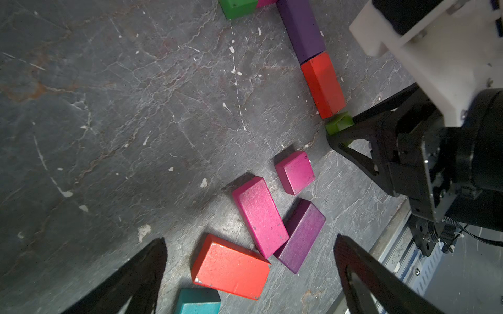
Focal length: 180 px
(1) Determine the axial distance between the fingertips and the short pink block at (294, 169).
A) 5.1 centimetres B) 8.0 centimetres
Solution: B
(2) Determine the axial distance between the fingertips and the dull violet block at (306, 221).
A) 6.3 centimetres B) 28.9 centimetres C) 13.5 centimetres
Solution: A
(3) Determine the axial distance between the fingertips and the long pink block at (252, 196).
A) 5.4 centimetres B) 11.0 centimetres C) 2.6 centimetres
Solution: A
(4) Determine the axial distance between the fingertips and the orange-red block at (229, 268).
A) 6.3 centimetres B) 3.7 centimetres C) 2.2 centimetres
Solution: C
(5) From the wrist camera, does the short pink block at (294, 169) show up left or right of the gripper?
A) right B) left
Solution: A
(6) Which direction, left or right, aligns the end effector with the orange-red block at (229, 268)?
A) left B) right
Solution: A
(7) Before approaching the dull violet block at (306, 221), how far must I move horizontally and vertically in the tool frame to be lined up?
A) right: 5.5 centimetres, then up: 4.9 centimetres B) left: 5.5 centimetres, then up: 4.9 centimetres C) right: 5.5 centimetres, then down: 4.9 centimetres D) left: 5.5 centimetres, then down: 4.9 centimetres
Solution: C
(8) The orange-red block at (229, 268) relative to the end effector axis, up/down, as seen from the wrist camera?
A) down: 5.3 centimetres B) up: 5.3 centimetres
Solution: A
